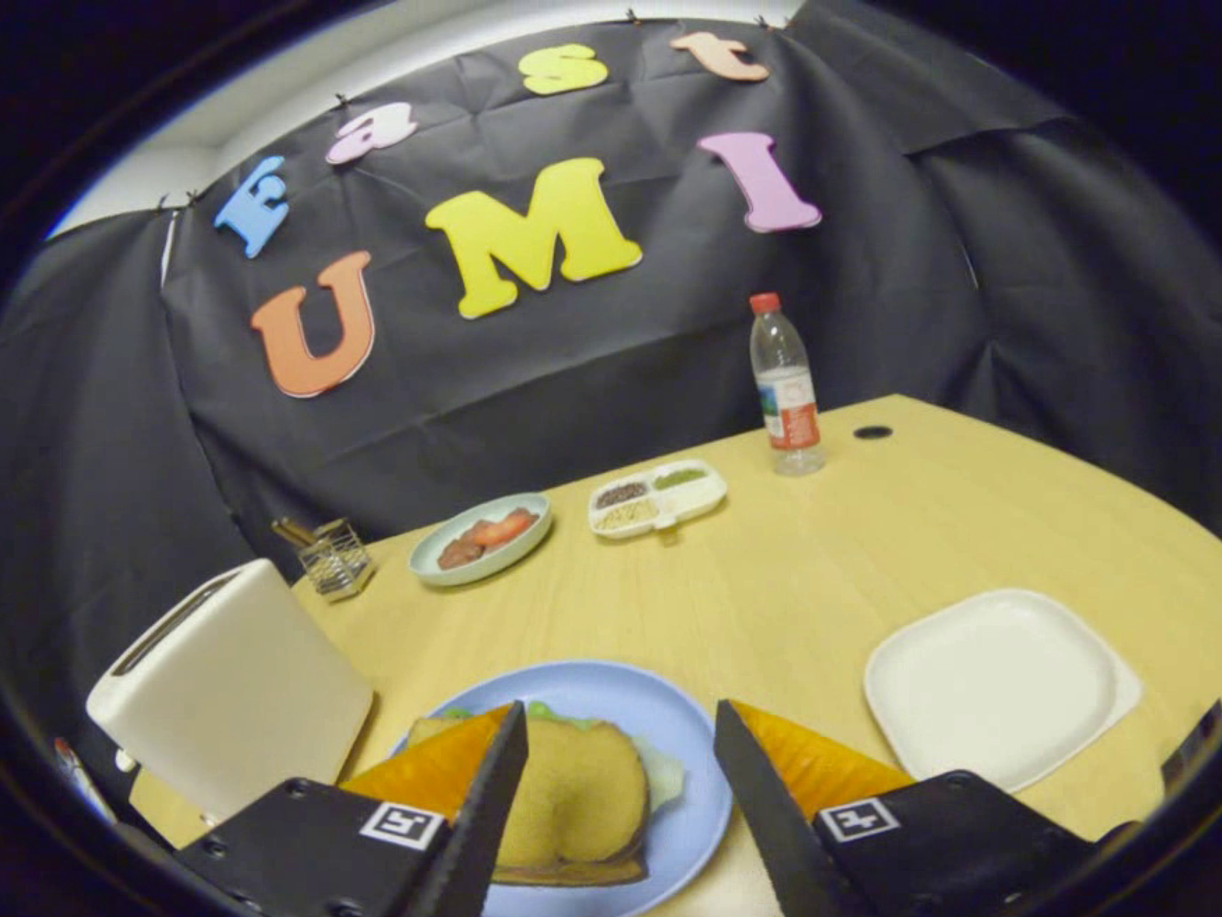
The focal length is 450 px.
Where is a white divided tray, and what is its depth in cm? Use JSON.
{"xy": [666, 507], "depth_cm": 51.9}
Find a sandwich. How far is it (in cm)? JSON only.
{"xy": [597, 779], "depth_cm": 16.2}
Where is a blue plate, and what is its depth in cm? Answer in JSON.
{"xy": [597, 688], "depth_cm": 25.3}
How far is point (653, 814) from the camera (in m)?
0.159
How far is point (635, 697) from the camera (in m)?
0.238
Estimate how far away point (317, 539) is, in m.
0.541
